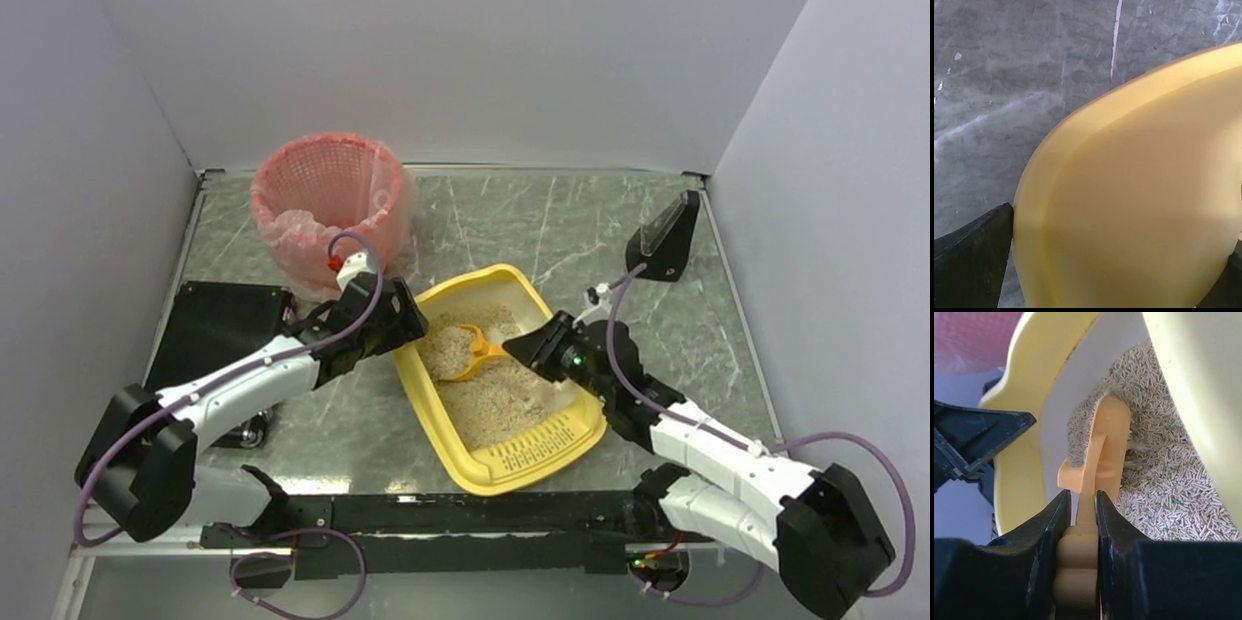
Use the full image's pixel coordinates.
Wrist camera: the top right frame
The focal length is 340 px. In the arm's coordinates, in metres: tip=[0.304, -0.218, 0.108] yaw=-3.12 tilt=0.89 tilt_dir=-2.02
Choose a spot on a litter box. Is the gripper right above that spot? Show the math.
Litter box: pixel (1125, 253)
Spot straight below the gripper: (1100, 217)
Error right in the picture ≈ -0.008 m (measured parallel to the ground, though from here the point appears right of the landing spot)
Error up in the picture ≈ -0.005 m
Picture right, in the arm's axes = (cos(yaw), sin(yaw)) = (cos(-3.12), sin(-3.12)) = (-1.000, -0.022)
Picture up, in the arm's axes = (-sin(yaw), cos(yaw)) = (0.022, -1.000)
Move = error right × picture right + error up × picture up = -0.008 × (-1.000, -0.022) + (-0.005) × (0.022, -1.000) = (0.008, 0.005) m
Goal = tip + move = (0.304, -0.218) + (0.008, 0.005) = (0.312, -0.213) m
Distance to move = √(0.008² + 0.005²) = 0.009 m
Lined up (within 0.02 m)? 0.009 < 0.02, so yes
